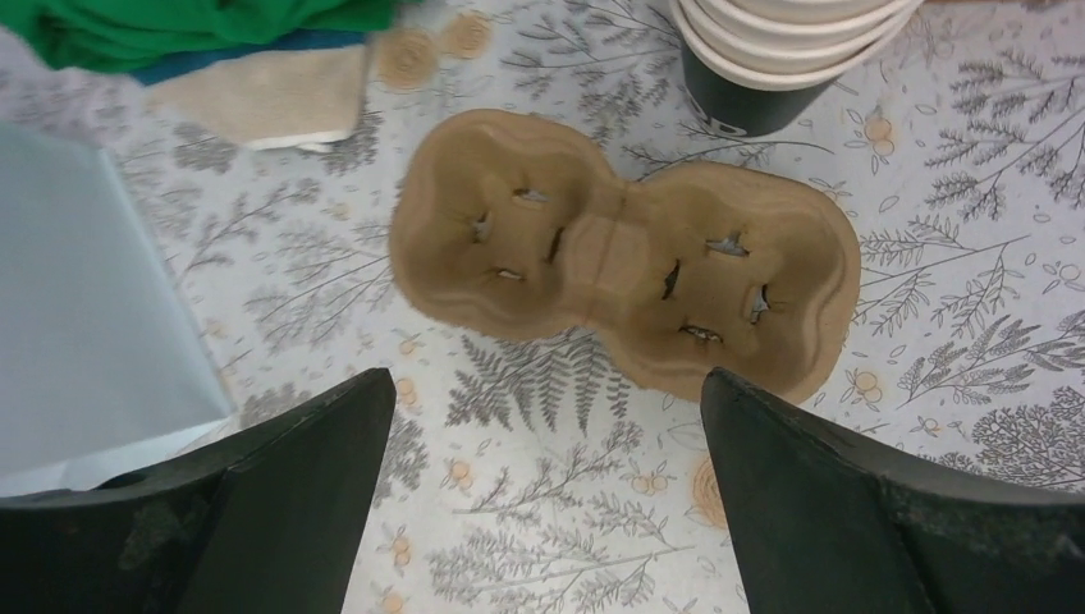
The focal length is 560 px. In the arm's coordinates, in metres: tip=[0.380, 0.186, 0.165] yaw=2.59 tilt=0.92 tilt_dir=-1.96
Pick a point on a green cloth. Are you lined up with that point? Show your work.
Green cloth: at (96, 35)
Spot straight below the gripper: (609, 354)
Error right in the image ≈ -0.292 m
Error up in the image ≈ 0.186 m
Image right, in the arm's axes = (cos(yaw), sin(yaw)) = (cos(2.59), sin(2.59)) = (-0.852, 0.524)
Image up, in the arm's axes = (-sin(yaw), cos(yaw)) = (-0.524, -0.852)
Move = error right * image right + error up * image up = -0.292 * (-0.852, 0.524) + 0.186 * (-0.524, -0.852) = (0.151, -0.311) m
Target = tip + move = (0.380, 0.186) + (0.151, -0.311) = (0.531, -0.125) m
Distance to move = sqrt(0.151^2 + (-0.311)^2) = 0.346 m
Lined up (within 0.02 m)? 0.346 >= 0.02, so no
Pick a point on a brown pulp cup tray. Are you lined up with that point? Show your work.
Brown pulp cup tray: at (695, 261)
Spot straight below the gripper: (609, 354)
Error right in the image ≈ 0.046 m
Error up in the image ≈ 0.049 m
Image right, in the arm's axes = (cos(yaw), sin(yaw)) = (cos(2.59), sin(2.59)) = (-0.852, 0.524)
Image up, in the arm's axes = (-sin(yaw), cos(yaw)) = (-0.524, -0.852)
Move = error right * image right + error up * image up = 0.046 * (-0.852, 0.524) + 0.049 * (-0.524, -0.852) = (-0.065, -0.018) m
Target = tip + move = (0.380, 0.186) + (-0.065, -0.018) = (0.315, 0.168) m
Distance to move = sqrt((-0.065)^2 + (-0.018)^2) = 0.067 m
Lined up (within 0.02 m)? 0.067 >= 0.02, so no
